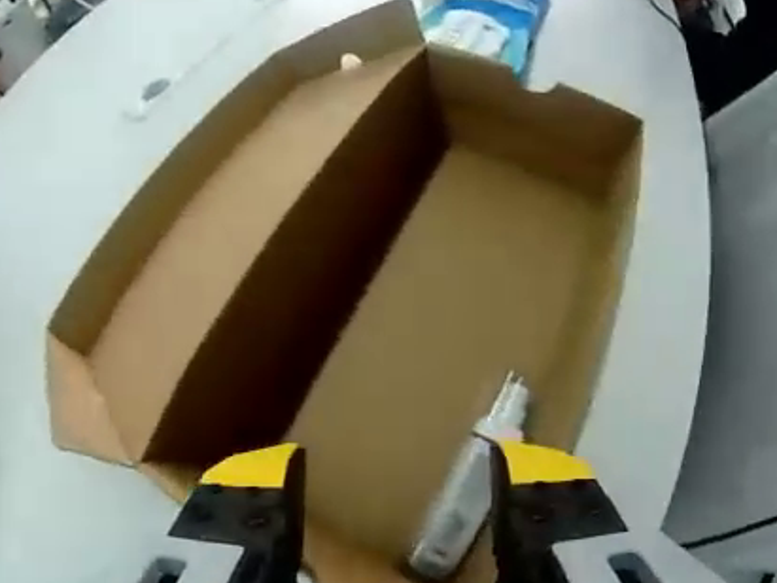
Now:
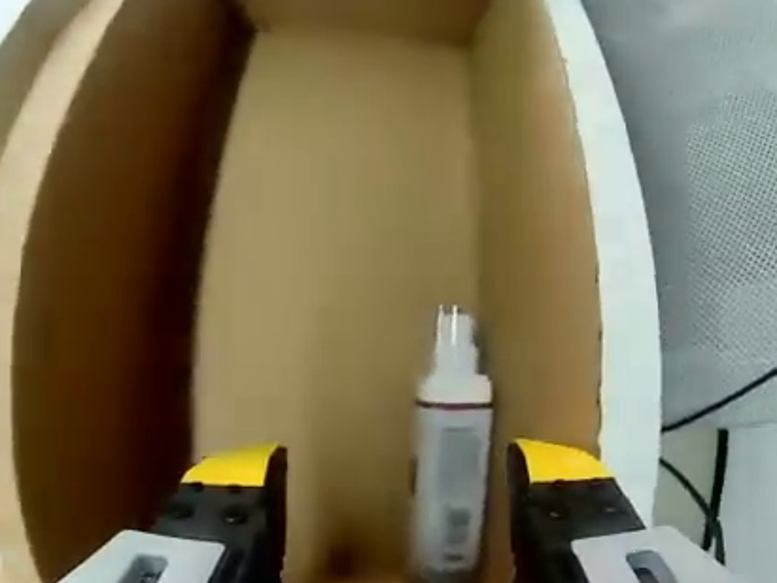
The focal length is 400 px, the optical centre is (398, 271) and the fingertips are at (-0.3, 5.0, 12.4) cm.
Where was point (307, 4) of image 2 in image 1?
[490, 136]
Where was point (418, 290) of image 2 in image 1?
[498, 363]
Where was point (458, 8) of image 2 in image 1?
[593, 169]
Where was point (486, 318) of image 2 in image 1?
[539, 398]
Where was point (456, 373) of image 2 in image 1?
[503, 422]
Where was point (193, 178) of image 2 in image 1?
[371, 243]
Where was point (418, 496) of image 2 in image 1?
[439, 496]
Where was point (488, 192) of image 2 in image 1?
[572, 311]
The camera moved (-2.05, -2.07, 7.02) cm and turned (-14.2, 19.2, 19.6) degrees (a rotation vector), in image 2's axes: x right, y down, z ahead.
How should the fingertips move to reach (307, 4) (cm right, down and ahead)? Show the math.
Match in image 1: (490, 136)
Lens distortion: too large to triangulate
Depth ≈ 18.1 cm
Right of the camera ≈ -5.0 cm
Down from the camera ≈ -14.7 cm
Offset = (right, down, depth) - fingertips = (-5.0, -14.7, 18.1) - (-0.3, 5.0, 12.4) = (-4.7, -19.7, 5.7) cm
Is that point where the fingertips would close? no
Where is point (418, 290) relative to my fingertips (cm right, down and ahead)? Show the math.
Match in image 1: (498, 363)
Lens distortion: too large to triangulate
Depth ≈ 17.8 cm
Right of the camera = (x - centre x) · depth / focal length = (418 - 398) · 17.8 / 400 = 0.9 cm
Down from the camera = (y - centre y) · depth / focal length = (290 - 271) · 17.8 / 400 = 0.8 cm
Offset = (right, down, depth) - fingertips = (0.9, 0.8, 17.8) - (-0.3, 5.0, 12.4) = (1.2, -4.2, 5.4) cm
Is that point where the fingertips would close? no
